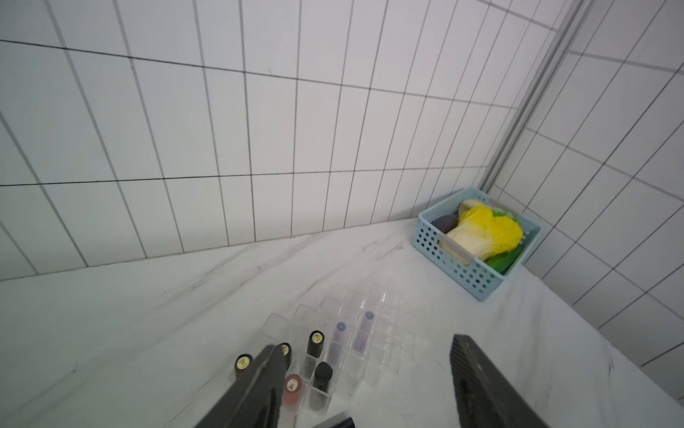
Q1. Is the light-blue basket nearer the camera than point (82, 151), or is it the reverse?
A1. point (82, 151)

